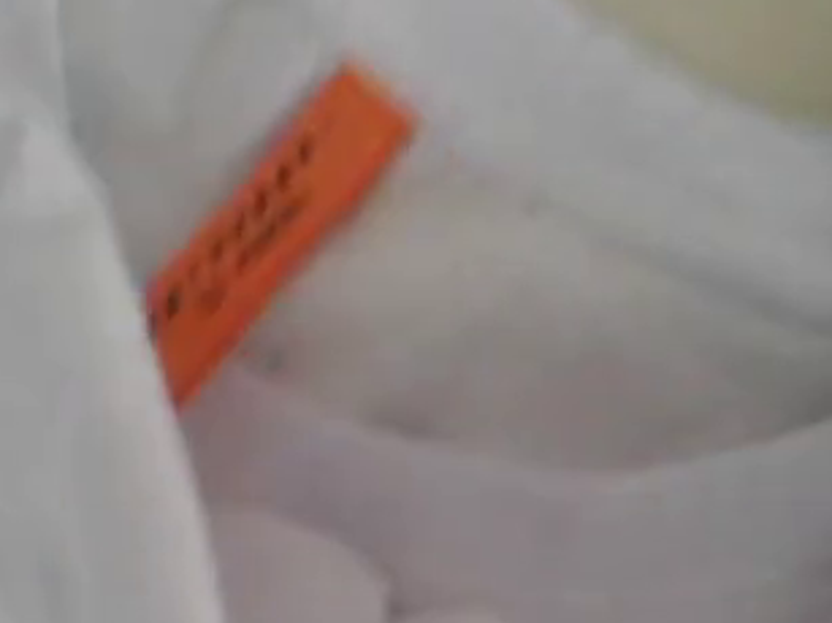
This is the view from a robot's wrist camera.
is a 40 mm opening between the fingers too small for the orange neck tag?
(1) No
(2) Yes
(1) No
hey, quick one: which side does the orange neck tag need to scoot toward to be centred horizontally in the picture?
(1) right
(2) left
(1) right
